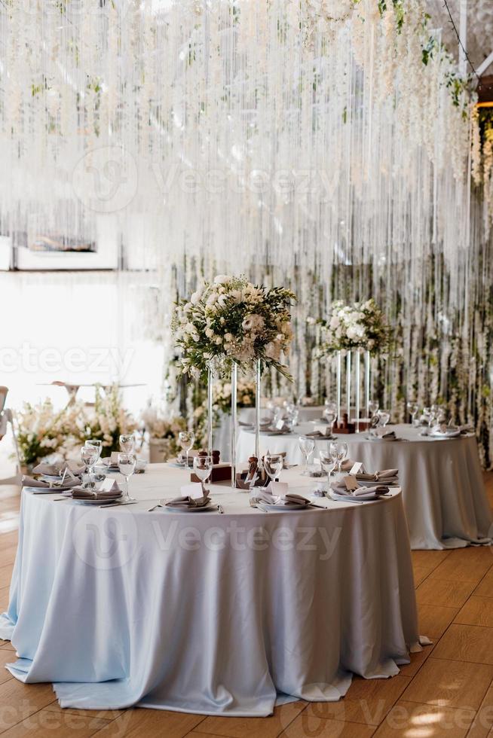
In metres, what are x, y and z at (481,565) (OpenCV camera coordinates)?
(1.48, 1.24, 5.17)

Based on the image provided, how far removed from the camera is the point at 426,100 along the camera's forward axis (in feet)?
21.0

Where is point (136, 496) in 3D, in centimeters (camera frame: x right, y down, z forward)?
(-46, 53, 341)

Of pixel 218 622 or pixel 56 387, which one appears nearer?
pixel 218 622

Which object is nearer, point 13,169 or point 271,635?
point 271,635

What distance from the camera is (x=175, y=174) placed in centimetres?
722

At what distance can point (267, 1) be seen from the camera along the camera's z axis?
192 inches

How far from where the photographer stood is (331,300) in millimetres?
9500

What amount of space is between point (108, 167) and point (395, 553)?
496 cm

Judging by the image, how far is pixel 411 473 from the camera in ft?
18.0

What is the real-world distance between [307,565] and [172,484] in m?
0.95

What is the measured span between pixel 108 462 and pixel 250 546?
124 cm

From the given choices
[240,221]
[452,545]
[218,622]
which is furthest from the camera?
[240,221]

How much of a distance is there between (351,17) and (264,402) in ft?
13.8

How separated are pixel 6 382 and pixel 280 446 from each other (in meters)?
8.63

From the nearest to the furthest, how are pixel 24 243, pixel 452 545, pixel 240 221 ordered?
1. pixel 452 545
2. pixel 240 221
3. pixel 24 243

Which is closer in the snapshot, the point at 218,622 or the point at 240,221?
the point at 218,622

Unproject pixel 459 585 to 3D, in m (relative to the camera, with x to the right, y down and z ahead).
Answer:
(1.22, 1.24, 4.70)

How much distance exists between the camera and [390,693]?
3117 mm

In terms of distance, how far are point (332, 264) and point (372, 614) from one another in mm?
6601

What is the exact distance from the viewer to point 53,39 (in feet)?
15.5

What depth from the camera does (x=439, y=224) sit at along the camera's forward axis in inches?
309

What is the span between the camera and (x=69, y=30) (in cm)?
484
